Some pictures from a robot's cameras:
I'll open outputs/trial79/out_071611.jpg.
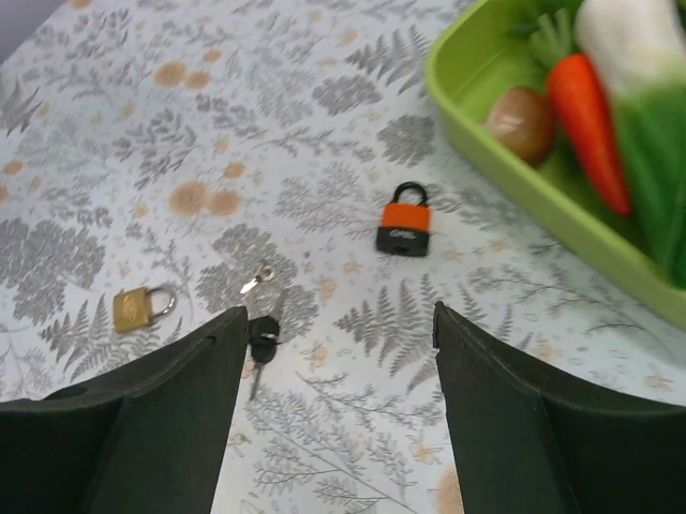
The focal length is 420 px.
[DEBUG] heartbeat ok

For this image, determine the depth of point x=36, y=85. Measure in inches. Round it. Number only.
21
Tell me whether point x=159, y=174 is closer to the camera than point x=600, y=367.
No.
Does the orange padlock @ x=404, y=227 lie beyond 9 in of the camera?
Yes.
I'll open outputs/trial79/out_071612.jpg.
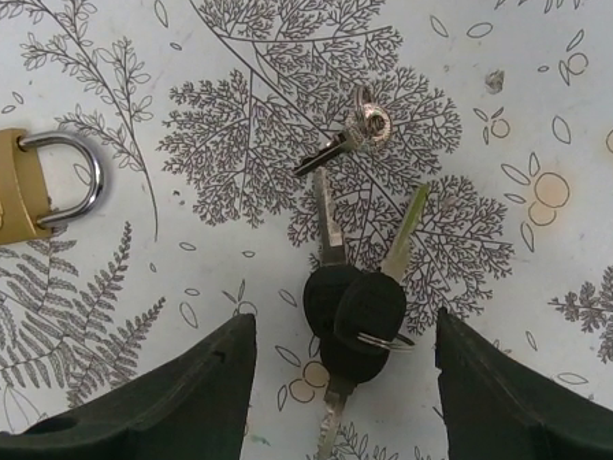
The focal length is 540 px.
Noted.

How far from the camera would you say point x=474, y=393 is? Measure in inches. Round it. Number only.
4
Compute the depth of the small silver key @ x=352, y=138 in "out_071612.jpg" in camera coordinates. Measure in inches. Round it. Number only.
7
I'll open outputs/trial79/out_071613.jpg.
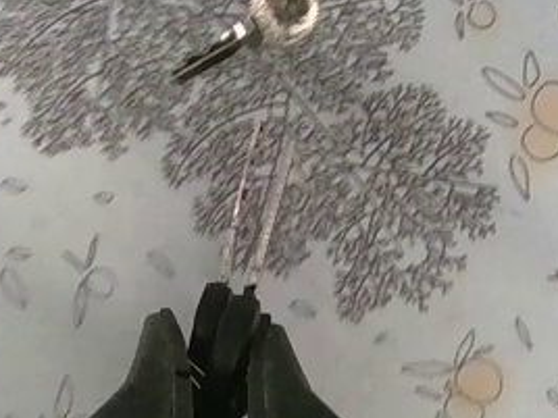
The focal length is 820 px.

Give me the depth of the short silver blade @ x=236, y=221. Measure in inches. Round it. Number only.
7
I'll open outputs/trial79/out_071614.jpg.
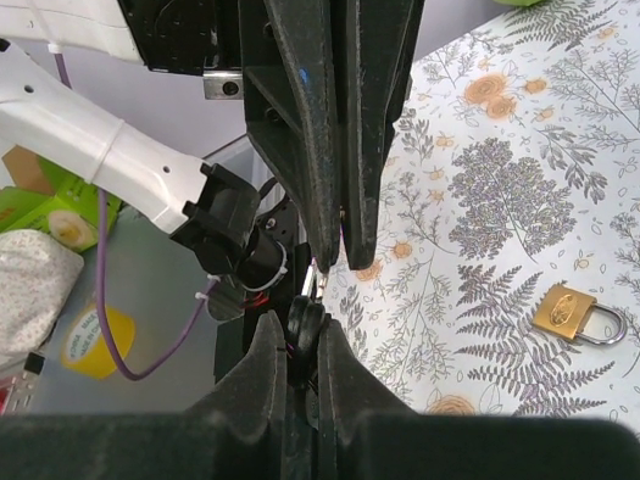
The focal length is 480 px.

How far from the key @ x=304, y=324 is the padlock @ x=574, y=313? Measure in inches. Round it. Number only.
11
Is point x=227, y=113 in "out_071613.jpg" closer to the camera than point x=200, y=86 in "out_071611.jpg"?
Yes.
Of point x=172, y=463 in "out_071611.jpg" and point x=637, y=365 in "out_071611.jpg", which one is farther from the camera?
point x=637, y=365 in "out_071611.jpg"
